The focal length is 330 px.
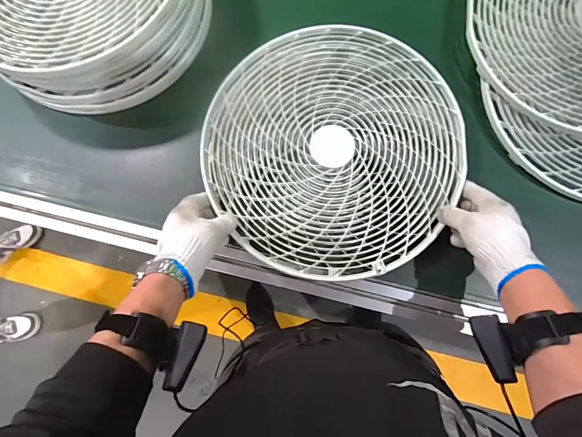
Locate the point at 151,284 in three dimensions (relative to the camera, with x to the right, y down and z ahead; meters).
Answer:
(-0.153, 0.073, 0.360)

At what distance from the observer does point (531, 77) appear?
505 millimetres

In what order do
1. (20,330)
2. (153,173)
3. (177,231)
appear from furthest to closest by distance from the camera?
(20,330) → (153,173) → (177,231)

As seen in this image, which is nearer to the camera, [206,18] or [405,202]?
[405,202]

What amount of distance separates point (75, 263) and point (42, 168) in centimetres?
95.9

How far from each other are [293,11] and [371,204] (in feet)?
1.291

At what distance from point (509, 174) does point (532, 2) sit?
27.2cm

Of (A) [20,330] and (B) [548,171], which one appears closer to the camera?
(B) [548,171]

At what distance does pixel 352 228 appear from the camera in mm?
498

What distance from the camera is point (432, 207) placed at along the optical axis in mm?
491

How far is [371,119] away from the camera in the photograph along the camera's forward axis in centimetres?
51.9

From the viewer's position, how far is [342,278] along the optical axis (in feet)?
1.578

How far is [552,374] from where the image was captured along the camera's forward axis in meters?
0.313

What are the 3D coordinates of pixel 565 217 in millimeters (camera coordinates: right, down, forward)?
(425, -1, 508)

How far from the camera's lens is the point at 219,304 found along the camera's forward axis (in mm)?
1272

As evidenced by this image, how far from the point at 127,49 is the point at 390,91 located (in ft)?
1.331

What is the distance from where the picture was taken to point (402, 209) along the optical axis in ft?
1.625

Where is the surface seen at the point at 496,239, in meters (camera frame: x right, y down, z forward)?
(0.249, 0.025, 0.397)

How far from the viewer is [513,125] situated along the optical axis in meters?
0.516

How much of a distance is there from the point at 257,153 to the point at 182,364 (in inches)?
12.36

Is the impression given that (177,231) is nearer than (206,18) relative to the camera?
Yes

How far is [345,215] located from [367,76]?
0.755 feet

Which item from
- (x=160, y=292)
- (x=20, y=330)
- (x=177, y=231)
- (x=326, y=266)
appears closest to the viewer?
(x=160, y=292)
